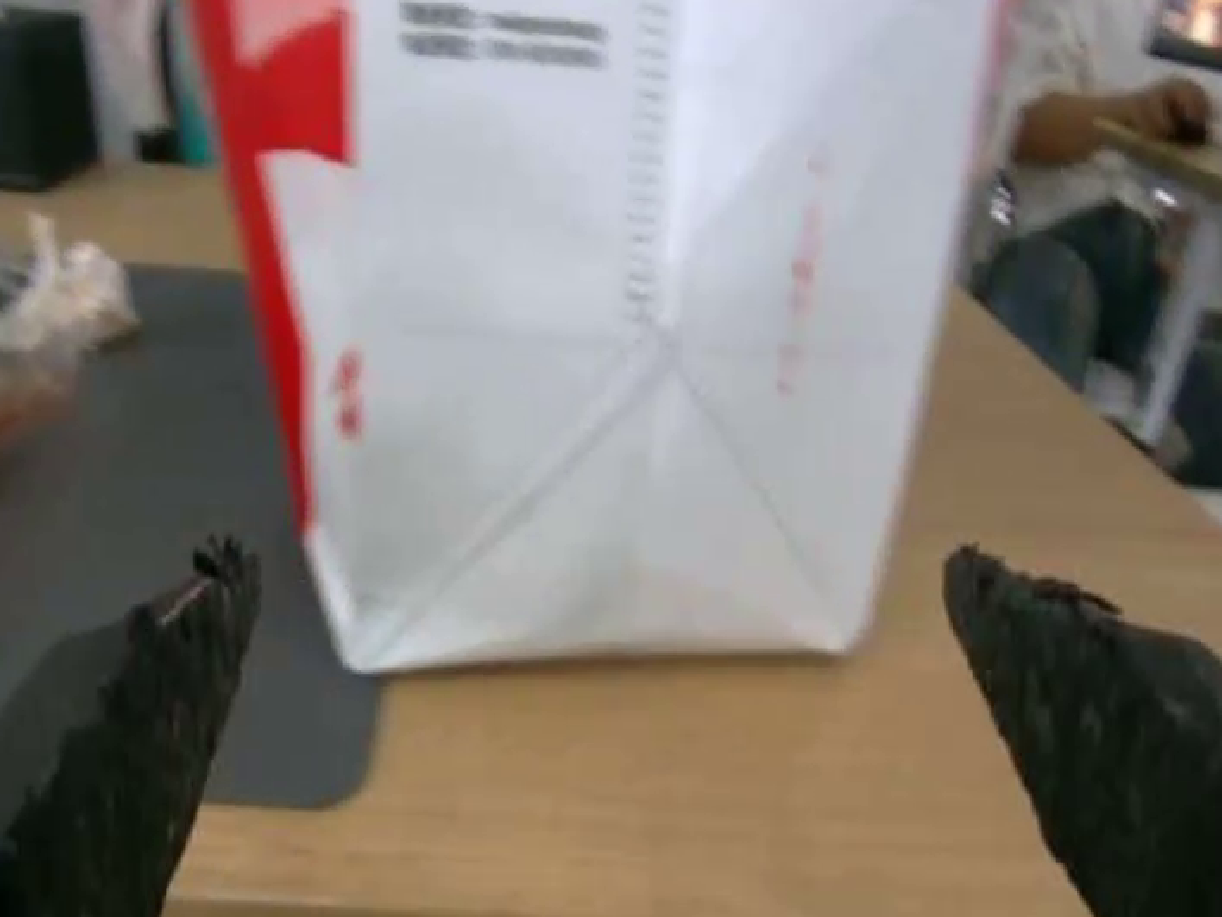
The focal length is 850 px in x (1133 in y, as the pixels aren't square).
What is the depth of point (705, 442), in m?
0.281
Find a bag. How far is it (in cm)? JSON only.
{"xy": [625, 280], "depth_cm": 26.1}
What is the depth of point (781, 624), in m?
0.312
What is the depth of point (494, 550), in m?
0.286
